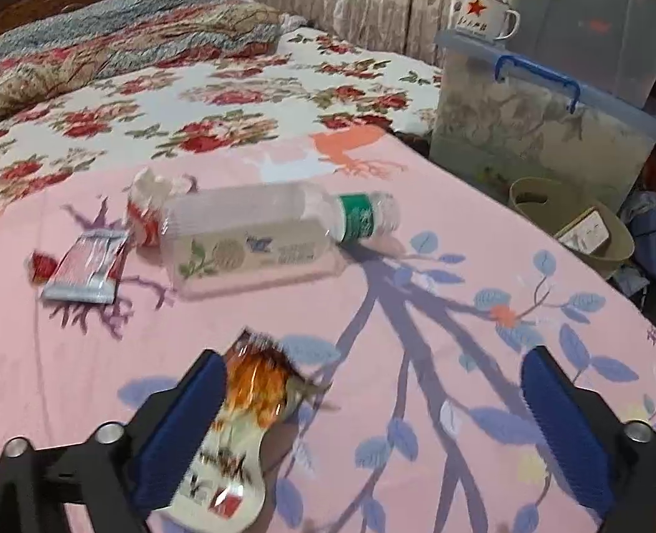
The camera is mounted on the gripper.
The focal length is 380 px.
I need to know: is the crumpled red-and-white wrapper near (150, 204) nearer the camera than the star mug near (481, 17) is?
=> yep
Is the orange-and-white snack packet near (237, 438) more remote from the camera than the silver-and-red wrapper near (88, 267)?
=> nope
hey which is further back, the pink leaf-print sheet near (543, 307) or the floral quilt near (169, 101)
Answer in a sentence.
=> Of the pink leaf-print sheet near (543, 307) and the floral quilt near (169, 101), the more remote from the camera is the floral quilt.
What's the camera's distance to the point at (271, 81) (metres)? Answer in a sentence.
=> The distance between the lens and the point at (271, 81) is 1.062 m.
